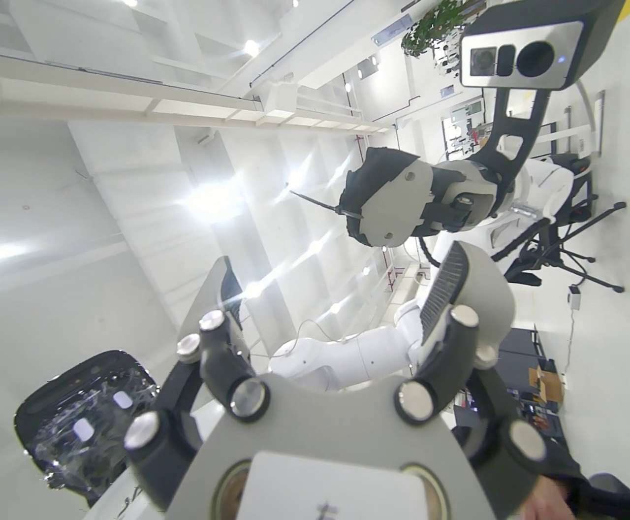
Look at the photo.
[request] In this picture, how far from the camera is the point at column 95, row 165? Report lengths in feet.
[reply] Approx. 11.0 feet
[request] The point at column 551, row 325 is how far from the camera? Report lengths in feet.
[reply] Approx. 11.7 feet
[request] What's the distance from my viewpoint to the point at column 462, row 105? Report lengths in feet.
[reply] Approx. 19.6 feet
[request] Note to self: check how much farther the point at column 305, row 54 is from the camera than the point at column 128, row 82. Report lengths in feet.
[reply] Approx. 5.5 feet
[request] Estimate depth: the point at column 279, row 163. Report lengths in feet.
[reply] Approx. 18.3 feet
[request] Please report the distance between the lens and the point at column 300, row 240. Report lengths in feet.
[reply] Approx. 19.1 feet
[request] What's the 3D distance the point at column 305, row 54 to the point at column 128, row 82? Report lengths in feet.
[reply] Approx. 11.3 feet
